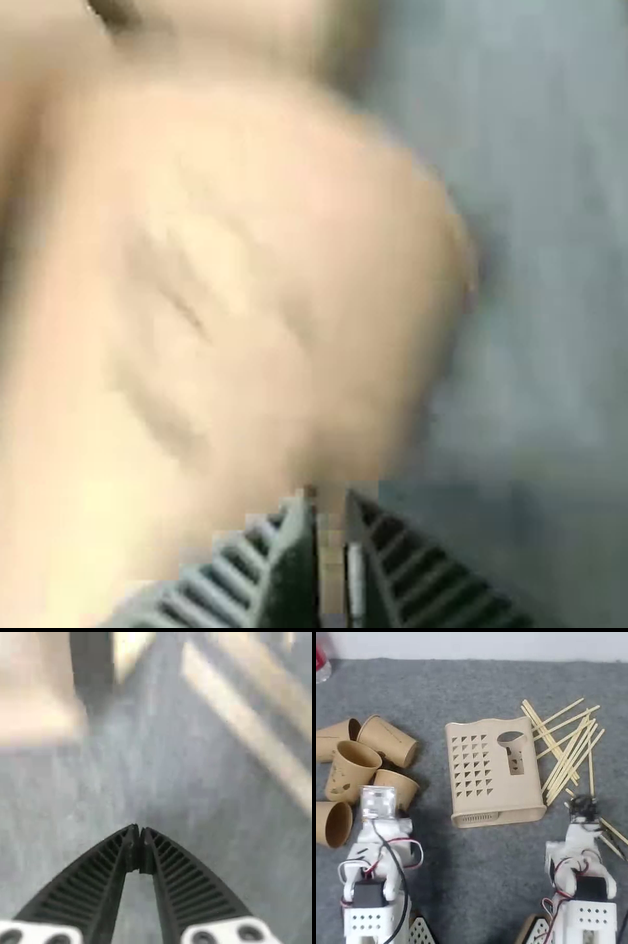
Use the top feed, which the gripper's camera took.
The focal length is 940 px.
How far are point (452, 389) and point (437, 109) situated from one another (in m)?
0.06

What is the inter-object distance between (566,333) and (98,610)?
0.307 ft

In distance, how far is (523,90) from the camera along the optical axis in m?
0.19

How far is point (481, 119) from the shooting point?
0.618 feet

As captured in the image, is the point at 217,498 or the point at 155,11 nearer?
the point at 217,498

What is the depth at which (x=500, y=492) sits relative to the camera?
0.531ft

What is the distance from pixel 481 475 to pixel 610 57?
0.304 feet

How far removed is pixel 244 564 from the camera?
0.358 feet

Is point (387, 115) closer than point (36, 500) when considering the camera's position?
No

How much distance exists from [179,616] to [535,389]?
0.09 metres

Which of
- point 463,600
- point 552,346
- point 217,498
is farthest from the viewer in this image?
point 552,346

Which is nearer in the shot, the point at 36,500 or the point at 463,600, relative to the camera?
the point at 463,600

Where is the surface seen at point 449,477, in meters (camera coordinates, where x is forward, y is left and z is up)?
(0.163, -0.024, -0.028)

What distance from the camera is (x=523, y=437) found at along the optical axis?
0.17 m

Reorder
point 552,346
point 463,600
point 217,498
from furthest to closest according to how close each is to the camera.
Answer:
point 552,346, point 217,498, point 463,600

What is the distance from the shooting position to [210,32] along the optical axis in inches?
7.48

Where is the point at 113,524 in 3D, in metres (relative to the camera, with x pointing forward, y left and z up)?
(0.134, 0.028, -0.029)

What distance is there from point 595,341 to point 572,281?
0.01 meters

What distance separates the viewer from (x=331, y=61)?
0.19m

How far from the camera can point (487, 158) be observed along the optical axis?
7.29 inches

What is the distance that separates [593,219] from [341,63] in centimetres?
6.0

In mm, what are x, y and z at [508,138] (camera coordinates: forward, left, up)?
(187, -39, 35)

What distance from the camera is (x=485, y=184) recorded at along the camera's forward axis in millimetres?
183
